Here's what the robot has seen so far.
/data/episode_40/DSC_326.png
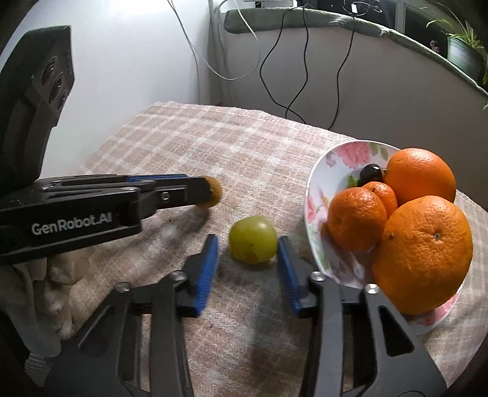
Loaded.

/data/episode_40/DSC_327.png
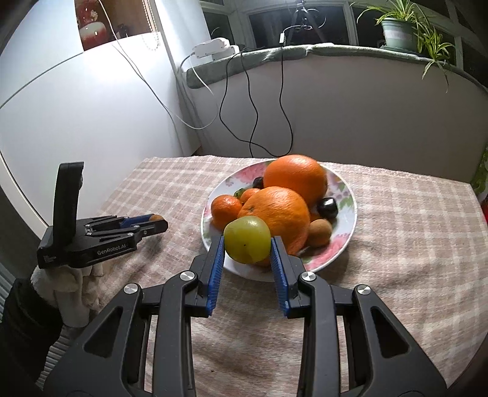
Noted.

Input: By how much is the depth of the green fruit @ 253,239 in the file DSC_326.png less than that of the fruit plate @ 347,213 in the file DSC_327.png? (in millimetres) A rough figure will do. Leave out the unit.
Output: 65
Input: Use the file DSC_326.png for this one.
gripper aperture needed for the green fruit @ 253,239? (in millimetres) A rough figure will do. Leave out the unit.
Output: 31
